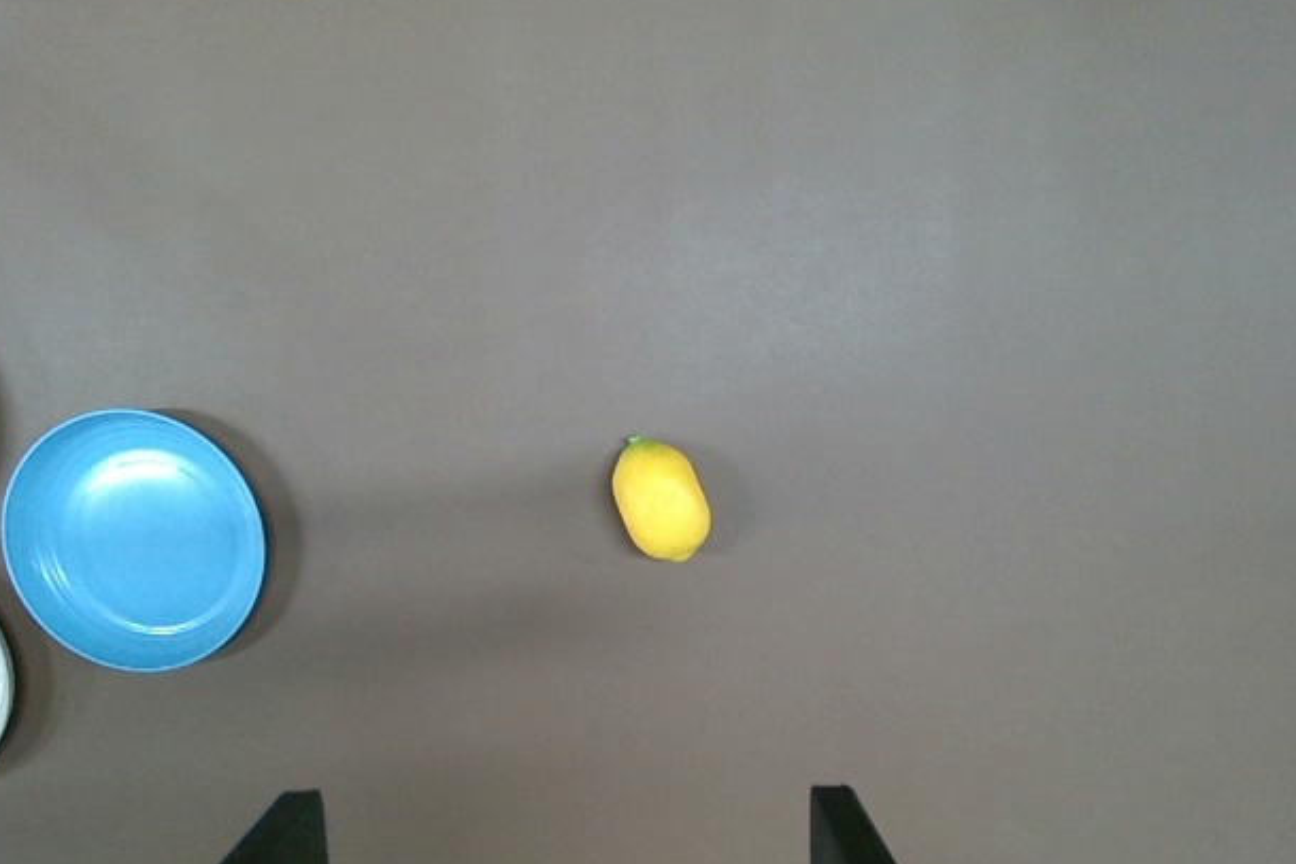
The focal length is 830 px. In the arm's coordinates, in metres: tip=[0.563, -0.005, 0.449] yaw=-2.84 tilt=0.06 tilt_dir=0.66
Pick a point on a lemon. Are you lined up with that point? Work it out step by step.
Lemon: pixel (658, 496)
Going straight down, the gripper lands at: (636, 507)
Offset right in the image ≈ 0.015 m
Offset up in the image ≈ 0.007 m
Image right, in the arm's axes = (cos(yaw), sin(yaw)) = (cos(-2.84), sin(-2.84)) = (-0.955, -0.297)
Image up, in the arm's axes = (-sin(yaw), cos(yaw)) = (0.297, -0.955)
Move = offset right × image right + offset up × image up = 0.015 × (-0.955, -0.297) + 0.007 × (0.297, -0.955) = (-0.012, -0.011) m
Target = tip + move = (0.563, -0.005) + (-0.012, -0.011) = (0.551, -0.016) m
Length of the move = √((-0.012)² + (-0.011)²) = 0.016 m
Lined up (within 0.02 m)? 0.016 < 0.02, so yes
